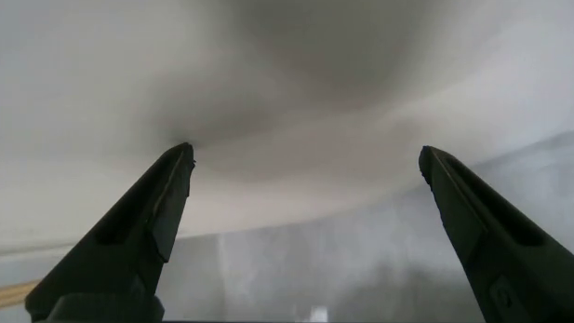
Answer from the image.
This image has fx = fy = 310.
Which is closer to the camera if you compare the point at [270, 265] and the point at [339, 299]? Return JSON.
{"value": "point at [339, 299]"}

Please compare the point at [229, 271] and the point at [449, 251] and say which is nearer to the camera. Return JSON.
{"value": "point at [449, 251]"}

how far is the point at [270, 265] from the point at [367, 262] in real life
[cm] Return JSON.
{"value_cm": 28.0}

